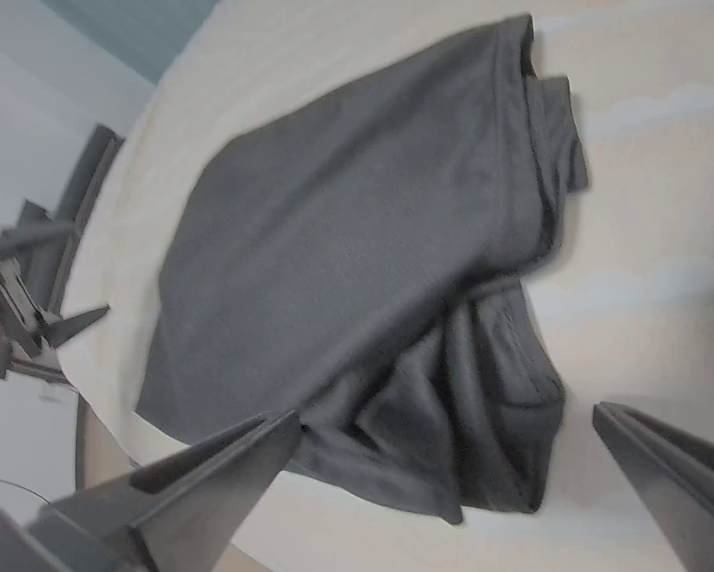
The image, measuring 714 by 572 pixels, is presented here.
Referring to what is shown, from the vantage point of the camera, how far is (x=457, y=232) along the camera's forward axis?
0.120 m

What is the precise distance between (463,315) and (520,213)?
4.4cm

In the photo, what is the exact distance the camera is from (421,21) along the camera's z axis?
7.89 inches

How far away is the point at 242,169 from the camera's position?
23.8 centimetres

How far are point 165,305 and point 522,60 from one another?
30.2cm

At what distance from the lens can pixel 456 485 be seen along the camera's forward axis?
0.103 metres

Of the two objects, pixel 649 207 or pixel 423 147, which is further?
pixel 423 147

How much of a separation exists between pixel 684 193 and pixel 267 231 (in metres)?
0.206

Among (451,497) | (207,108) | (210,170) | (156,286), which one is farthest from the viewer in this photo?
(207,108)

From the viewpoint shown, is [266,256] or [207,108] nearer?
[266,256]

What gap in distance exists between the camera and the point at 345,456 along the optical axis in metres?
0.130

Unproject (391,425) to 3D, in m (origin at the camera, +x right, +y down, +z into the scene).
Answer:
(0.012, 0.054, 0.124)

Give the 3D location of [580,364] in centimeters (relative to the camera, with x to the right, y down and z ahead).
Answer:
(7.5, 2.9, 9.6)

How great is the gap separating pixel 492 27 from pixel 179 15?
2217 millimetres

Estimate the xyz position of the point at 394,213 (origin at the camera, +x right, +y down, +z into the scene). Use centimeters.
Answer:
(1.6, -3.1, 14.1)

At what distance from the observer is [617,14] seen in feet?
0.347

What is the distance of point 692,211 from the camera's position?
0.255 feet

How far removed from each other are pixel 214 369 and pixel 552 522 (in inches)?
7.49

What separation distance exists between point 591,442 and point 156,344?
0.304 metres

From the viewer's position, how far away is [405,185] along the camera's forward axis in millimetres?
141

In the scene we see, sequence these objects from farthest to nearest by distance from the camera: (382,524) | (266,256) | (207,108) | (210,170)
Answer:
(207,108) > (210,170) > (266,256) > (382,524)

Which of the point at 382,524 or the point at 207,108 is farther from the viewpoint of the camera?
the point at 207,108

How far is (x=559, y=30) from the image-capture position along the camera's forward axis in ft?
0.416
